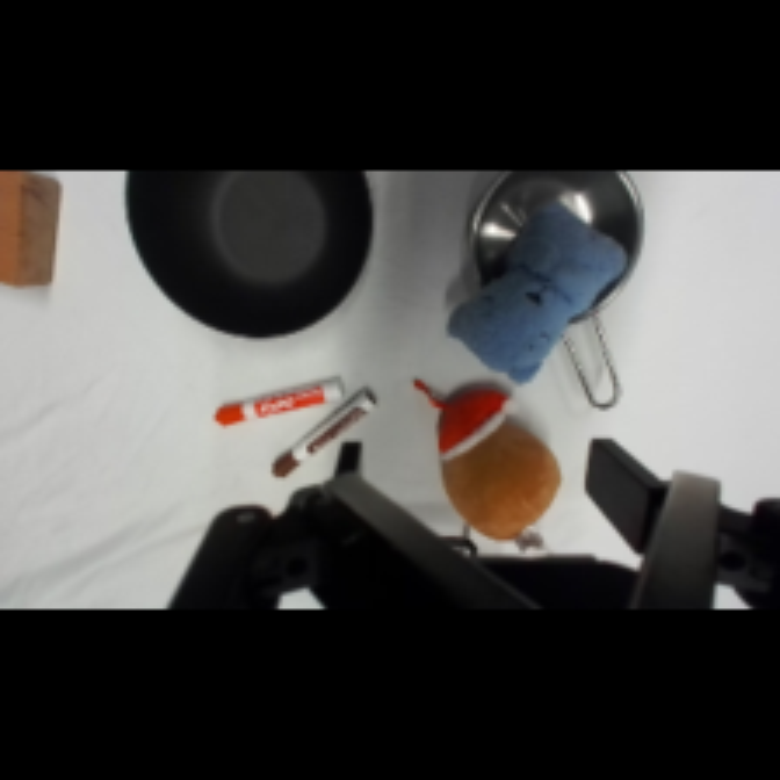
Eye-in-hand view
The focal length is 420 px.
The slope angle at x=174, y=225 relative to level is 64 degrees.
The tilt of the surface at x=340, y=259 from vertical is 35 degrees.
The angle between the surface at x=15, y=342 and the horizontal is 0 degrees.
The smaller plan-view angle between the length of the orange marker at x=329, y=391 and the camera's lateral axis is 14 degrees.
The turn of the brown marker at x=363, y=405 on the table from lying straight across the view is 39 degrees.
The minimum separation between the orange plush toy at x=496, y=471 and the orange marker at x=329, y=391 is 3 inches.
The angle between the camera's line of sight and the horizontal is 74 degrees.
